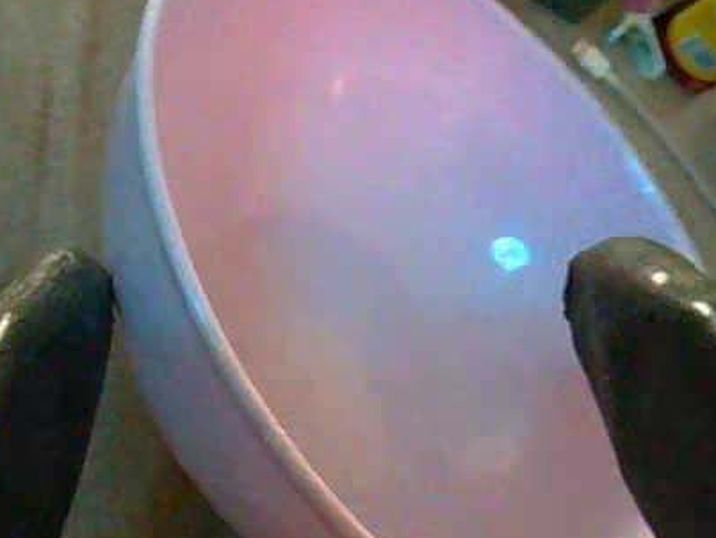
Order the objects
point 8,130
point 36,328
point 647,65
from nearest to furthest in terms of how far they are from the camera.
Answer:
1. point 36,328
2. point 8,130
3. point 647,65

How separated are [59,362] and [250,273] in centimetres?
8.3

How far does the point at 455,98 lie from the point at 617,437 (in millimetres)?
103

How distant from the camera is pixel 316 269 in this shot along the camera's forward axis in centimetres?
17.2

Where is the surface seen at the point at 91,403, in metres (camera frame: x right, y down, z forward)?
(-0.034, 0.017, 0.090)

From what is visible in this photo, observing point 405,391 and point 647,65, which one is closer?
point 405,391

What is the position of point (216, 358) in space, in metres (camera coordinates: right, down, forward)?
(-0.015, 0.009, 0.076)

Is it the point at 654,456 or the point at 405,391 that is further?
the point at 405,391

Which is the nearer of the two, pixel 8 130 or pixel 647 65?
pixel 8 130

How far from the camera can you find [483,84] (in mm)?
173

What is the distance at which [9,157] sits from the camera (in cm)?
14.9

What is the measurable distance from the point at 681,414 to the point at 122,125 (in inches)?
2.95

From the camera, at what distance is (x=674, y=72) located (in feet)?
1.40

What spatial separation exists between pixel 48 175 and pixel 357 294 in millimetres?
76

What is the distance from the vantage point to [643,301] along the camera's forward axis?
0.09 metres

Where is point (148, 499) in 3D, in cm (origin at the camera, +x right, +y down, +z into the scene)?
(-4.0, 4.3, 13.6)

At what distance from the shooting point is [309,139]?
16.7 cm

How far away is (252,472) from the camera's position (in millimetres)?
82

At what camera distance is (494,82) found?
17.2 centimetres

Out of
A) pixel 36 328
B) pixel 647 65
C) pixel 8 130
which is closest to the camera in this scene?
pixel 36 328

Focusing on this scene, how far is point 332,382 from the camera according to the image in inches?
6.41

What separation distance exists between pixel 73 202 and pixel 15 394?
0.320 feet

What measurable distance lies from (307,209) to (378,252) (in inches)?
0.85
